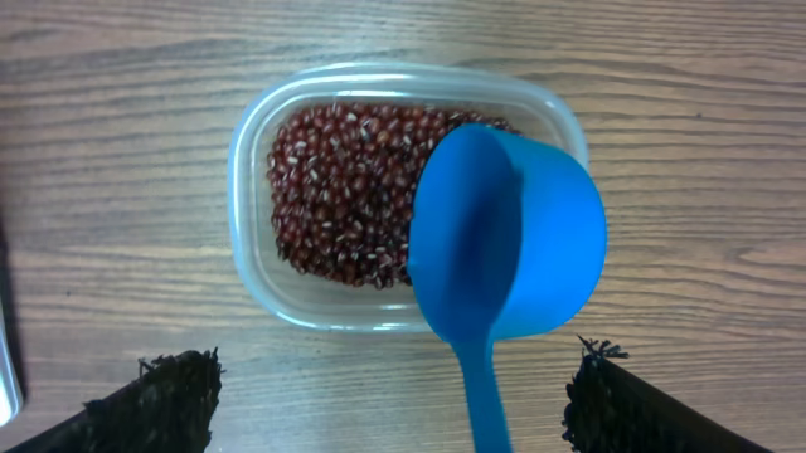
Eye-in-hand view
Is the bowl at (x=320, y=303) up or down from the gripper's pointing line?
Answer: down
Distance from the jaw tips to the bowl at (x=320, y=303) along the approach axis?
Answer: roughly 9 cm
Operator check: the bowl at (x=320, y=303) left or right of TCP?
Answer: left
